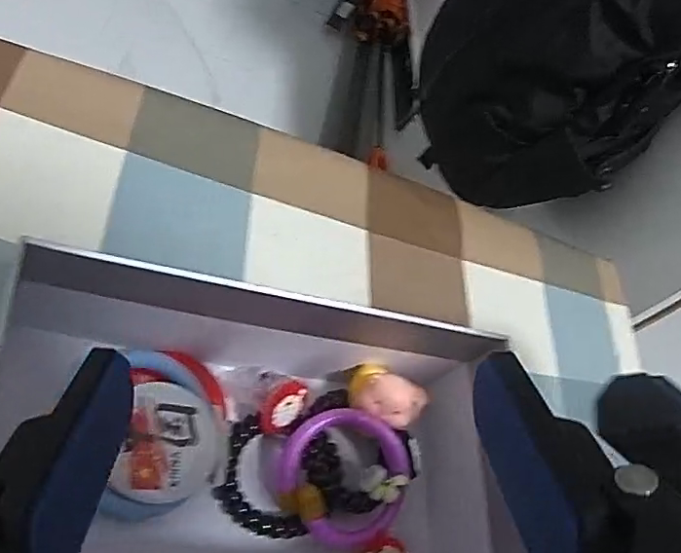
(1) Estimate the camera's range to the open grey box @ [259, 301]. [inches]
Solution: 7.4 in.
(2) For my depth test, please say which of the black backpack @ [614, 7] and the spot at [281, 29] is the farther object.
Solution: Looks like the spot at [281, 29].
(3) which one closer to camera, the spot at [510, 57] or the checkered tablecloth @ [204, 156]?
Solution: The checkered tablecloth @ [204, 156] is nearer.
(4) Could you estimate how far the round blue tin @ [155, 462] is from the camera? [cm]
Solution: It's about 18.5 cm away.
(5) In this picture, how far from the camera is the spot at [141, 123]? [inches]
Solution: Depth: 10.5 in.
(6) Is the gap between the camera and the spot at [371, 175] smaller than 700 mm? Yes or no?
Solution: Yes
